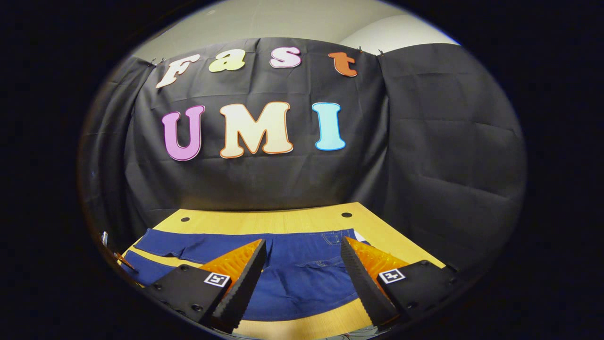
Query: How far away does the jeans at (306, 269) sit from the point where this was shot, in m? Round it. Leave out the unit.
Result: 0.36
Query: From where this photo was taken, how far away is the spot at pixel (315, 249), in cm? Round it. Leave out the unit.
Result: 46
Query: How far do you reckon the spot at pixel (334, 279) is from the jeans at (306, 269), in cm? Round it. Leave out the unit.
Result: 9
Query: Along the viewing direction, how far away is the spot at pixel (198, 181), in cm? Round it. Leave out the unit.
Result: 71
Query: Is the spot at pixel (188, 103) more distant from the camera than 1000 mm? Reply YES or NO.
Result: NO
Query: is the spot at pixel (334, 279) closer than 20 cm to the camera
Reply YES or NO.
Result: NO
